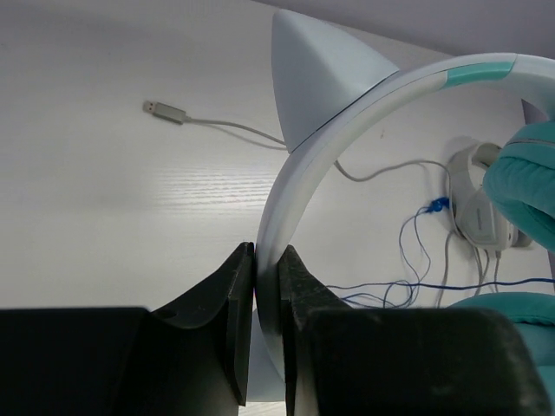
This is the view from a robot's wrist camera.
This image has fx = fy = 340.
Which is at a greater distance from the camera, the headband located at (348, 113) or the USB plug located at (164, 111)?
The USB plug
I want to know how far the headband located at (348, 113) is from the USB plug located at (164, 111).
353 mm
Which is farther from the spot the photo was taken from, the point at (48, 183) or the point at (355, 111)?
The point at (48, 183)
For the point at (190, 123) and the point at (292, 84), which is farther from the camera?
The point at (190, 123)
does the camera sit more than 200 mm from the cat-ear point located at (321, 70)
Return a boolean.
False
